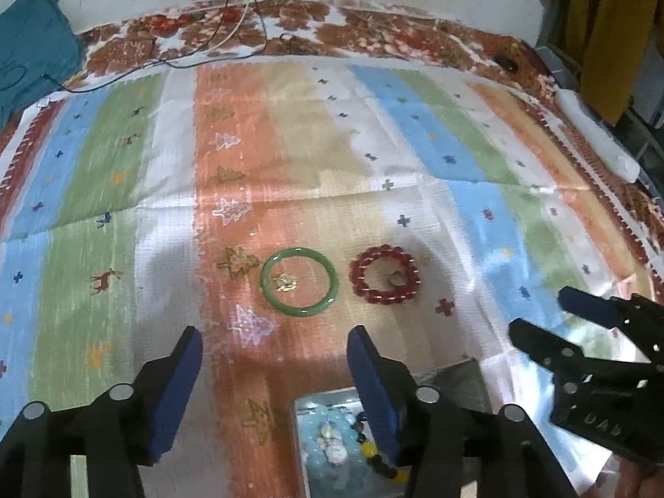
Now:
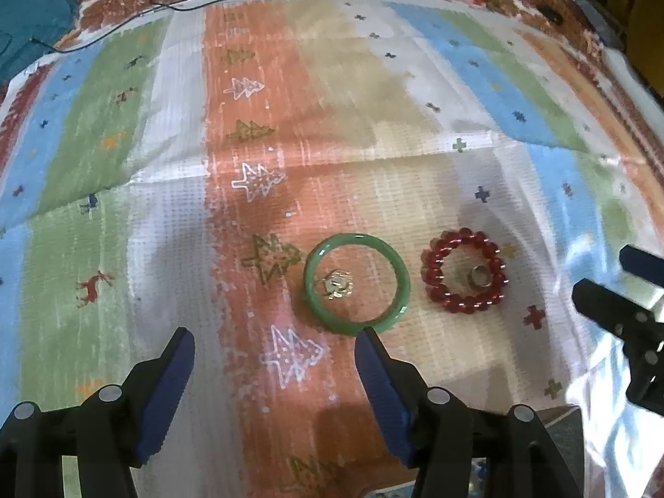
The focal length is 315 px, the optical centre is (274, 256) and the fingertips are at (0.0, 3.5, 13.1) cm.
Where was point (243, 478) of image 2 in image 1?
[213, 410]
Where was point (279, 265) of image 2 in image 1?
[244, 268]
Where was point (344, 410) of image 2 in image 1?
[288, 368]
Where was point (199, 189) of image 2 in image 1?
[189, 215]
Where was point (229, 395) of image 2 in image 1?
[204, 350]
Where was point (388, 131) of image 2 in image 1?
[330, 176]
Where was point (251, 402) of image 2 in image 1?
[220, 355]
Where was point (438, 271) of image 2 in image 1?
[361, 274]
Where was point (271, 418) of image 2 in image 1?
[234, 368]
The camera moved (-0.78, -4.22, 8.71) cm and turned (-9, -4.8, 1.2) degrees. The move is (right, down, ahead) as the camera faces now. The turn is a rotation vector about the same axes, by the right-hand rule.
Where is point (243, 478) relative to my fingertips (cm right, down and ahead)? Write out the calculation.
In image 1: (213, 410)
Lens distortion: too large to triangulate
Depth ≈ 15.0 cm
Right of the camera ≈ -1.8 cm
Down from the camera ≈ 12.9 cm
From the fingertips = (right, down, depth) - fingertips = (-1.8, 12.9, 15.0) - (0.0, 3.5, 13.1) = (-1.8, 9.4, 1.9) cm
If I closed now, would that point be between the fingertips? no
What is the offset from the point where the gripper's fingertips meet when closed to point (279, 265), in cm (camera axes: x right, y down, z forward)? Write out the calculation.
In image 1: (244, 268)
Lens distortion: small
Without the rotation = (244, 268) rotated by (9, 4.8, -1.2) degrees = (270, 219)
Disparity in y = 219 - 265 = -46 px
Pixels from centre = 219 - 256 = -37 px
Depth = (focal length * move down - pixels from centre * move ahead) / disparity = (315 * (-4.22) - (-37) * 8.71) / (-46) = (-1329.3 - (-322.27)) / (-46) = -1007.03 / (-46) = 21.9 cm
Right of the camera = (x - centre x) * depth / focal length = (279 - 274) * 21.9 / 315 = 0.3 cm
Down from the camera = (y - centre y) * depth / focal length = (265 - 256) * 21.9 / 315 = 0.6 cm
From the fingertips = (right, down, depth) - fingertips = (0.3, 0.6, 21.9) - (0.0, 3.5, 13.1) = (0.3, -2.9, 8.8) cm
If I closed now, would that point be between the fingertips? no
